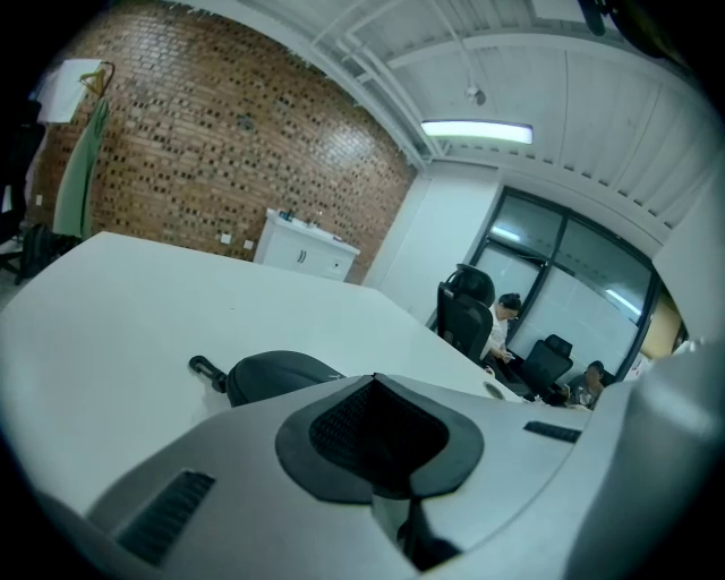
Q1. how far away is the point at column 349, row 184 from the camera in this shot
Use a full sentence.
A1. Measured from the camera, the point at column 349, row 184 is 193.3cm away.

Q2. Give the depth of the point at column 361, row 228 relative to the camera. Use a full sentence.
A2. The z-distance from the camera to the point at column 361, row 228 is 239.5cm.

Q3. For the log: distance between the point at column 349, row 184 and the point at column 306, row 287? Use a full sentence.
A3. The vector from the point at column 349, row 184 to the point at column 306, row 287 has a length of 202.5cm.

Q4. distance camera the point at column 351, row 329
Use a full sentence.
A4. From the look of it, the point at column 351, row 329 is 31.0cm from the camera.

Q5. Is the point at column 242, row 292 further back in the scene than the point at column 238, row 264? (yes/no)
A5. no

